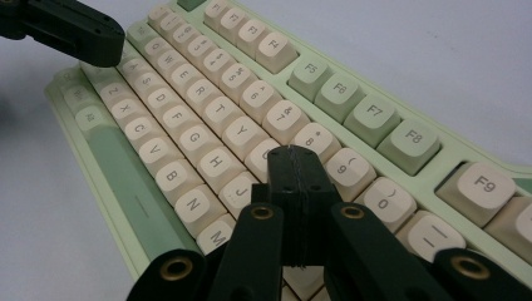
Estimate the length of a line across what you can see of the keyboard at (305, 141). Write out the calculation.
Physical span ≈ 21.0 cm
Opposite edges: (65, 135), (474, 146)
Apparent span = √((474 - 65)² + (146 - 135)²) = 409 px
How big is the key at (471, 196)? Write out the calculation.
Physical span ≈ 1.9 cm
Opposite edges: (460, 212), (493, 168)
Apparent span = √((493 - 460)² + (212 - 168)²) = 55 px
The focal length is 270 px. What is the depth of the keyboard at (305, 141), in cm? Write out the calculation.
Distance = focal length × physical span / apparent span = 270 × 21.0 / 409 = 13.9 cm
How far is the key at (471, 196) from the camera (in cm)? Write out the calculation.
Distance = focal length × physical span / apparent span = 270 × 1.9 / 55 = 9.3 cm
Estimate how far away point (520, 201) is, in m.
0.090
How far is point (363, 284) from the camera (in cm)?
5.3
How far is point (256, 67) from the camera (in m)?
0.155
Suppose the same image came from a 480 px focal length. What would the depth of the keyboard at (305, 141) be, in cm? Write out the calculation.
Distance = focal length × physical span / apparent span = 480 × 21.0 / 409 = 24.6 cm
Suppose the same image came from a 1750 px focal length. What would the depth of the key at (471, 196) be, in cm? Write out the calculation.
Distance = focal length × physical span / apparent span = 1750 × 1.9 / 55 = 60.5 cm
